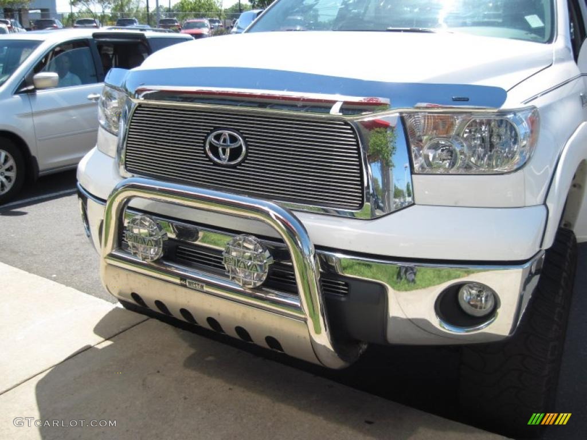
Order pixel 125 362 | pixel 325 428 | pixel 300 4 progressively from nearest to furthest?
pixel 325 428 < pixel 125 362 < pixel 300 4

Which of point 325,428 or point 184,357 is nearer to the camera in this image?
point 325,428

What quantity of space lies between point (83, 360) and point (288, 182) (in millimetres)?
1587

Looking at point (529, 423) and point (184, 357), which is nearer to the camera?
point (529, 423)

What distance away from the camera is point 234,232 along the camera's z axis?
2.55 meters

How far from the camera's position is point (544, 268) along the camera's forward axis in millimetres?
2650

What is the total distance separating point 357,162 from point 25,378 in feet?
6.43

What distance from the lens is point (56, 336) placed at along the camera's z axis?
142 inches

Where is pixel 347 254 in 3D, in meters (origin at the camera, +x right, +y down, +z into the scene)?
(0.19, 0.12, 2.37)

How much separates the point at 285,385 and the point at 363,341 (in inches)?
29.9

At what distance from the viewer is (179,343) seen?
357cm

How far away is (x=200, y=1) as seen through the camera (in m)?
71.4

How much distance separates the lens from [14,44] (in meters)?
6.93

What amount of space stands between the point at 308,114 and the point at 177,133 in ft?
2.11

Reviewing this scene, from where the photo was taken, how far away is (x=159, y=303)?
2.83 meters

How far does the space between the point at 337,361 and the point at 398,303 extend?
36cm

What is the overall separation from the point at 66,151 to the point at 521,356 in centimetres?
559

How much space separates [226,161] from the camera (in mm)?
2594

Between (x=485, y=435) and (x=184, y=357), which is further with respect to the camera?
(x=184, y=357)

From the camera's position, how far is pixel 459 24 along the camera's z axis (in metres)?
3.31

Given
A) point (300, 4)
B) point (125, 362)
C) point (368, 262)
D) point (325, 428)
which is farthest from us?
point (300, 4)

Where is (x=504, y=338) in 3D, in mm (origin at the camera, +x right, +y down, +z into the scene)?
(735, 415, 2352)

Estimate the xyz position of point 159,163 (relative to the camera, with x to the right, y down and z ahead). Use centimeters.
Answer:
(-56, -24, 281)
